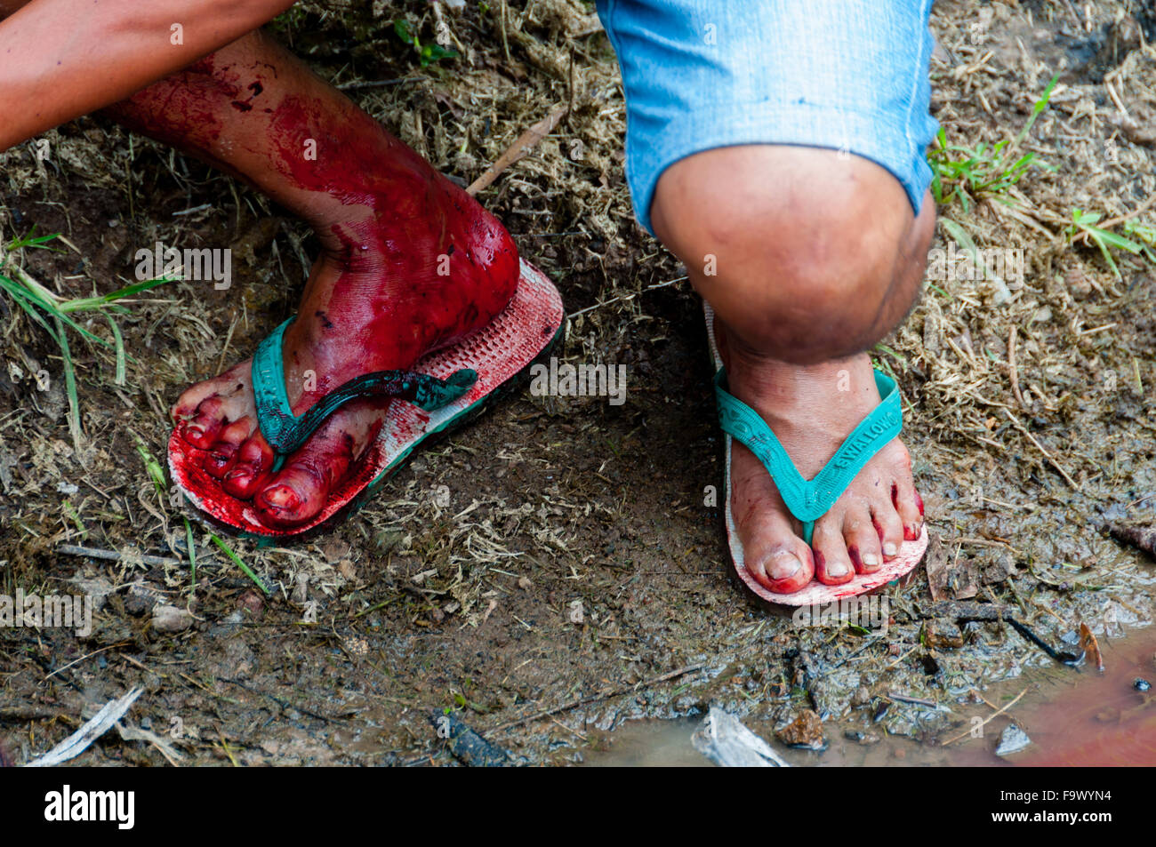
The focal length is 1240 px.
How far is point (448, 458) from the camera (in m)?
0.732
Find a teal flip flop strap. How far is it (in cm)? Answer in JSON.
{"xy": [357, 387], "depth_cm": 68.1}
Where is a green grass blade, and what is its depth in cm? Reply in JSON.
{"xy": [69, 386], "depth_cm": 70.1}
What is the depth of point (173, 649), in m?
0.634
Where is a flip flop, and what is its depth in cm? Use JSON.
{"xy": [401, 427], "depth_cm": 71.5}
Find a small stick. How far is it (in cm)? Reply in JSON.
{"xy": [597, 698], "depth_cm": 62.8}
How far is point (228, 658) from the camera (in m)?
0.635
